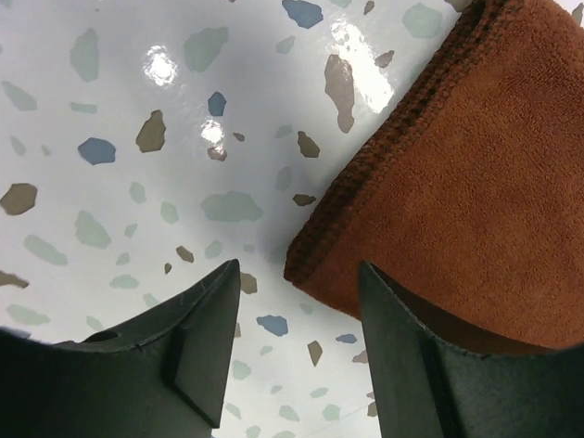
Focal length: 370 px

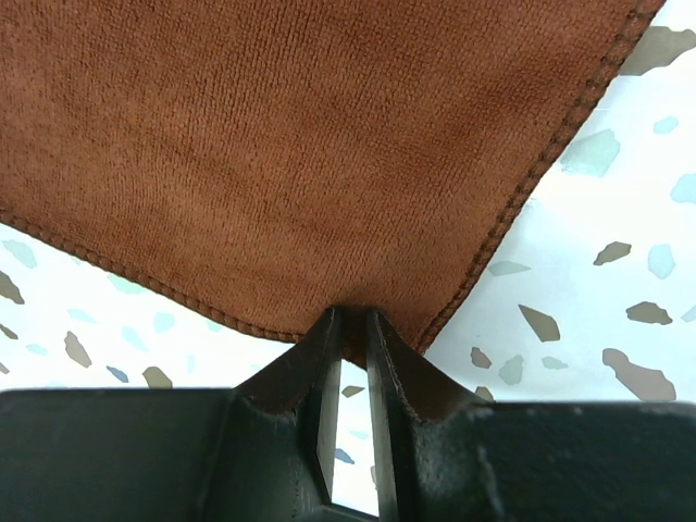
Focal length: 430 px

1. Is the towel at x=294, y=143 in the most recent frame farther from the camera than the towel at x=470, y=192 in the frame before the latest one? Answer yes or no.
no
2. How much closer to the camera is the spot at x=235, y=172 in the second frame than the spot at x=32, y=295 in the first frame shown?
5.9 centimeters
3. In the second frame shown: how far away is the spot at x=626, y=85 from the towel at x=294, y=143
8.7 centimeters
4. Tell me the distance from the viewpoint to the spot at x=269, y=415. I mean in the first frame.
22.7 centimeters
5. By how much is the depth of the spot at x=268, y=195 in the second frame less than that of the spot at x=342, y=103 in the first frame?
2.2 centimeters
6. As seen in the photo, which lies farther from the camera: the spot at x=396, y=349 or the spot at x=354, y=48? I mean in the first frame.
the spot at x=354, y=48
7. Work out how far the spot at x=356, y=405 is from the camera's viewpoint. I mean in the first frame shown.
22.5 centimeters
